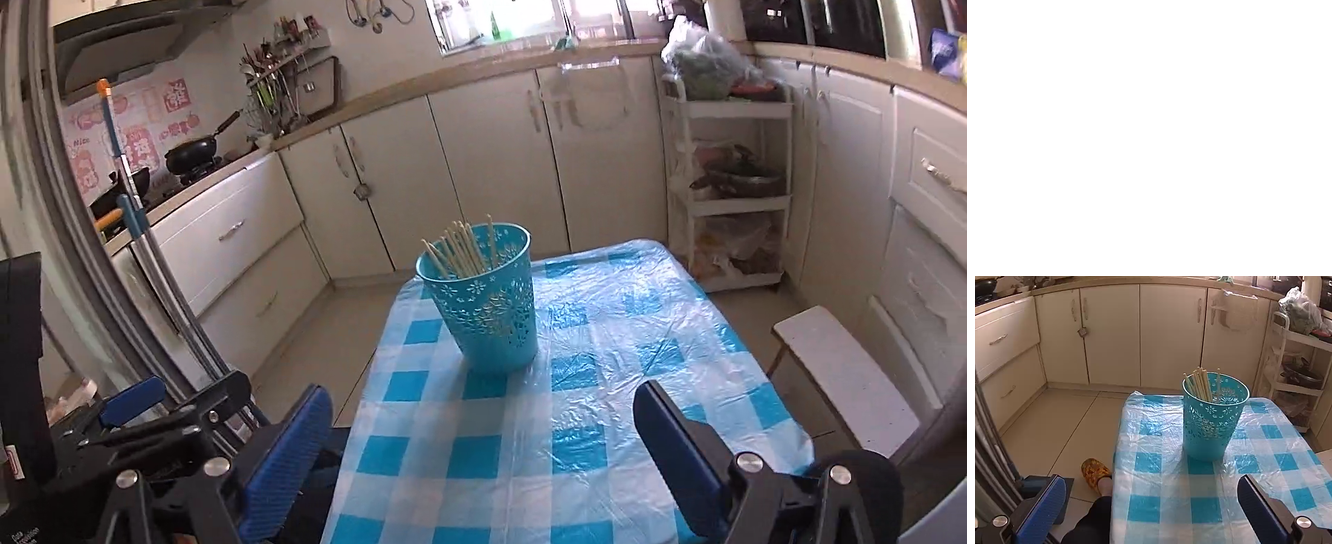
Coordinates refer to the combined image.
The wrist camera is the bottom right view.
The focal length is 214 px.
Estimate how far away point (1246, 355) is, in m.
1.14
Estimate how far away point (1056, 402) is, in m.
1.40
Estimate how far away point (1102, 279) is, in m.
1.02
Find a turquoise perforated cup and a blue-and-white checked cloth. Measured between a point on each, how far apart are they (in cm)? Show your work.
Turquoise perforated cup: pixel (1212, 422), depth ≈ 37.2 cm
Blue-and-white checked cloth: pixel (1169, 521), depth ≈ 33.4 cm
Difference in the image plane ≈ 18.6 cm
Depth difference = 37.2 - 33.4 = 3.8 cm
Total distance = √(difference in the image plane² + depth difference²) = √(18.6² + 3.8²) = 19.0 cm
